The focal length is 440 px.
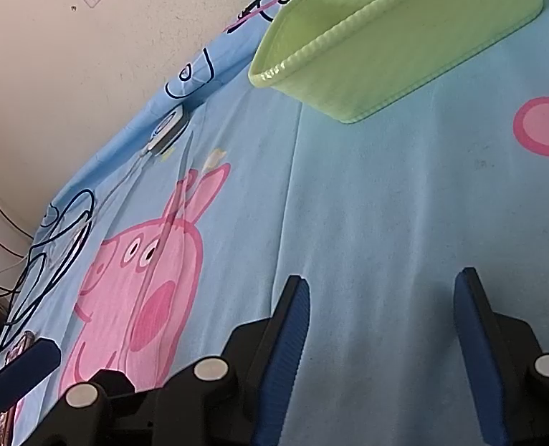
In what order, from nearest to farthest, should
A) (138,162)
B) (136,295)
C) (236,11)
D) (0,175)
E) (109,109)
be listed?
(136,295) → (236,11) → (138,162) → (109,109) → (0,175)

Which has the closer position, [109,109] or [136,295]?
[136,295]

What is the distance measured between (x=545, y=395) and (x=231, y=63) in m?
0.490

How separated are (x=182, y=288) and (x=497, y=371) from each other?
0.207 metres

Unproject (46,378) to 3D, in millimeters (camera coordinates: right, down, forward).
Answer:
(-212, 140, 343)

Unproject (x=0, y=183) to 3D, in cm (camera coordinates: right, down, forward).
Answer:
(-57.1, -6.1, 77.6)

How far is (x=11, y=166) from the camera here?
736 millimetres

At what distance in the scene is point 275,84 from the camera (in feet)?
0.679

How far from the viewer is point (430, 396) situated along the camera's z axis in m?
0.111

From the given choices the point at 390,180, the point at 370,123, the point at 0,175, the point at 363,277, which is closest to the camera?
the point at 363,277

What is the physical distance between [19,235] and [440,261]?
0.940 metres

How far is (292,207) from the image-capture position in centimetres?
22.1

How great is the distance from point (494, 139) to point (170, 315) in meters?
0.193

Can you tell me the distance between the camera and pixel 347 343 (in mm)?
144

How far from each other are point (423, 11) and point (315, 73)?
0.058 meters

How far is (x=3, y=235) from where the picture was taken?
0.829m

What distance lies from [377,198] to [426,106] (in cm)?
5.5

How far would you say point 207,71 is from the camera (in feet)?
1.664

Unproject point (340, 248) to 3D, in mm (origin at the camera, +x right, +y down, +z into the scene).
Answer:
(26, 10, 176)

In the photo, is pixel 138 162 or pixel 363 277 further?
pixel 138 162

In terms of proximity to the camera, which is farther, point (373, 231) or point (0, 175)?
point (0, 175)

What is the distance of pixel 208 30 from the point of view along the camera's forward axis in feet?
1.692

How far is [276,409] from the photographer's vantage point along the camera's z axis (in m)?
0.084
